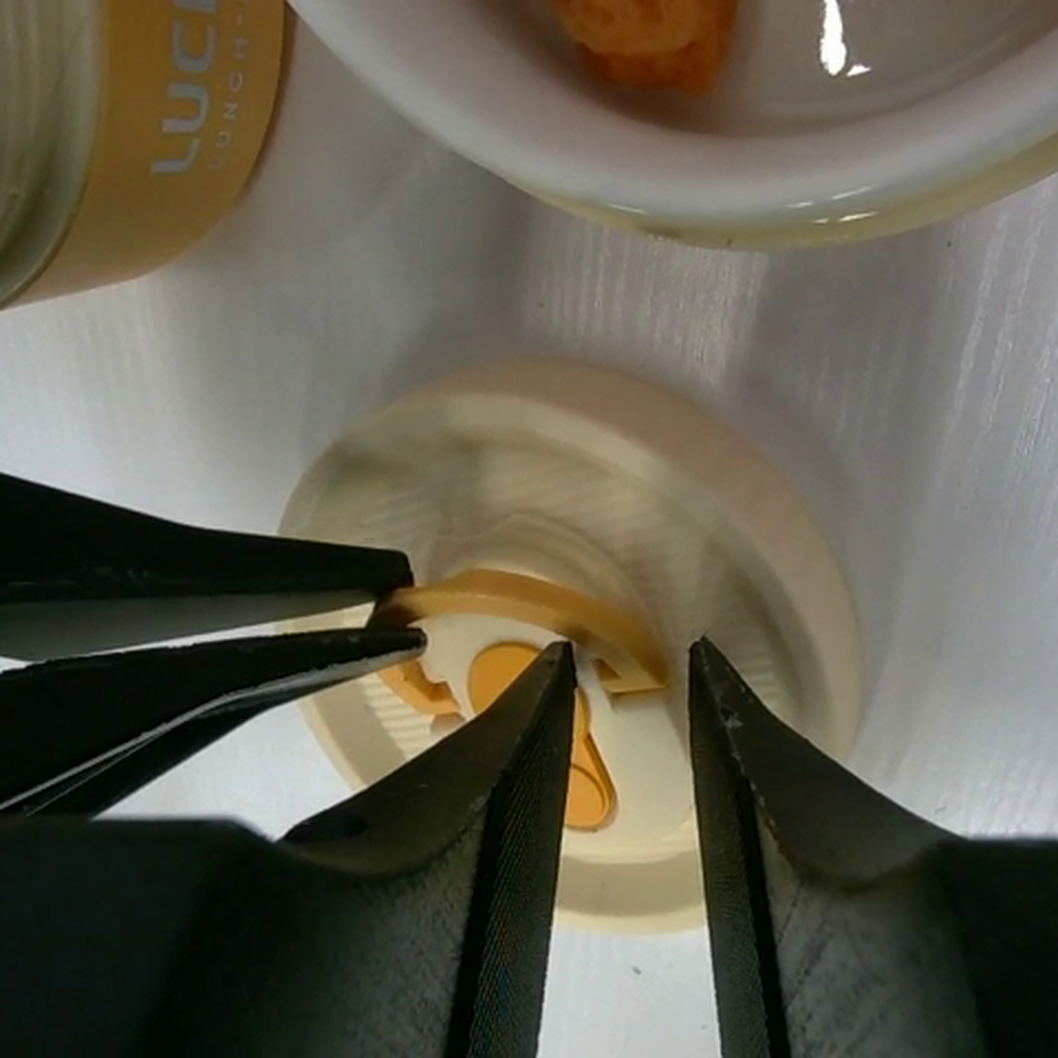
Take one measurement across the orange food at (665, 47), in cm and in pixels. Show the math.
True size: about 1.7 cm
Edges: (580, 47), (728, 47)
Apparent size = 728 - 580 = 148 px
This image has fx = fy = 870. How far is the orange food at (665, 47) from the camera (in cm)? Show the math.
Distance = focal length * true size / apparent size = 870 * 1.7 / 148 = 10.0 cm
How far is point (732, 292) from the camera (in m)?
0.14
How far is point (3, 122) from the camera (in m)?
0.11
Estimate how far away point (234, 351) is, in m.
0.17
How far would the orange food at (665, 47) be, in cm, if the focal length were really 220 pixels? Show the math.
Distance = focal length * true size / apparent size = 220 * 1.7 / 148 = 2.5 cm
